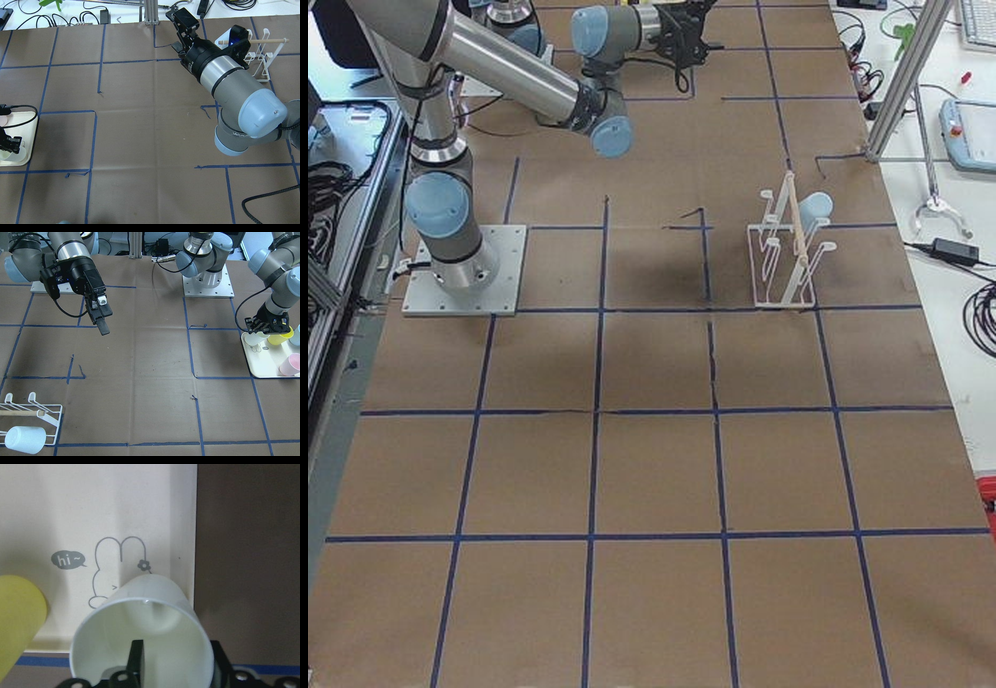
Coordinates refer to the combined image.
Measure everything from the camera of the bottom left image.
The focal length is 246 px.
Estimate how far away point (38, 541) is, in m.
0.20
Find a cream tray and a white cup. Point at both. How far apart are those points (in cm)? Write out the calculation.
Cream tray: pixel (41, 517), depth ≈ 19.8 cm
White cup: pixel (148, 613), depth ≈ 21.5 cm
Difference in the image plane ≈ 11.7 cm
Depth difference = 21.5 − 19.8 = 1.7 cm
Total distance = √(difference in the image plane² + depth difference²) = √(11.7² + 1.7²) = 11.8 cm
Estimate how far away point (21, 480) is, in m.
0.19
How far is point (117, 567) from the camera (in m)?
0.21
